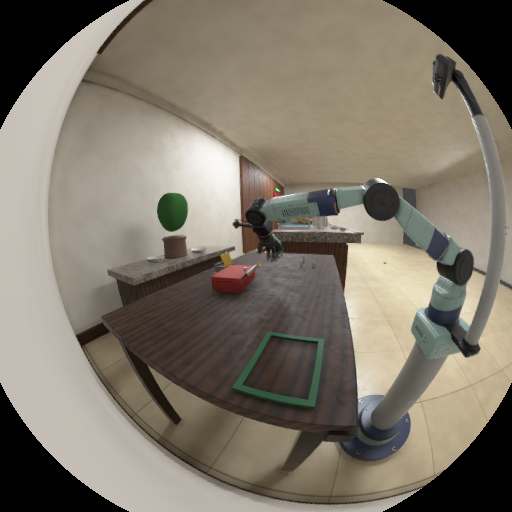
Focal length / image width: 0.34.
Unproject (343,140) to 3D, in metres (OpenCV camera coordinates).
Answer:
(2.272, -3.000, 3.363)

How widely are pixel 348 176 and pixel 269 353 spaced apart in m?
8.598

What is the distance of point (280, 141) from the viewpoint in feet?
12.567

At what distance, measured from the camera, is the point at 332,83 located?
145.4 cm

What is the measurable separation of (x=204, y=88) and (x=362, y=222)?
29.781 ft

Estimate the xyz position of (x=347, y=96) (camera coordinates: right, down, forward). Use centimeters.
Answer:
(151.5, -264.2, 167.5)

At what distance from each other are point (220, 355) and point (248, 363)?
74 mm

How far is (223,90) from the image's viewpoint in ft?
5.799

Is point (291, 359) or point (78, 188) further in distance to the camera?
point (78, 188)

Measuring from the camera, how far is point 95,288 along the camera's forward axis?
131.3 centimetres

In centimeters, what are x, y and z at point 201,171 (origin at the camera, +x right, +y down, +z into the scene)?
(-105.9, -164.1, 295.5)

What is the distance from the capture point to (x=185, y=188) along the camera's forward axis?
2631 millimetres

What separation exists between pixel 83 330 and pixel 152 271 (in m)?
1.291

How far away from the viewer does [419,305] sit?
5.232 feet

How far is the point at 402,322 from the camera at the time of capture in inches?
54.40

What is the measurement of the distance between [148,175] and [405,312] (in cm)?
392.7

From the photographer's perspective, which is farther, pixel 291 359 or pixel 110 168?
pixel 110 168

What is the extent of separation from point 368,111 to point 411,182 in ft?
21.681

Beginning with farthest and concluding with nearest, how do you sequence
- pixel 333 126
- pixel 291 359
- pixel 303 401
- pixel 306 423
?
pixel 333 126
pixel 291 359
pixel 303 401
pixel 306 423

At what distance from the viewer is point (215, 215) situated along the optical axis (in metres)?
3.524

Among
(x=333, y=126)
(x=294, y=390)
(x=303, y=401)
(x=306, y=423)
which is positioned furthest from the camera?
(x=333, y=126)

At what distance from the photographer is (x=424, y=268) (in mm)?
3057

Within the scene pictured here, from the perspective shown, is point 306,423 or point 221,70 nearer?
point 306,423
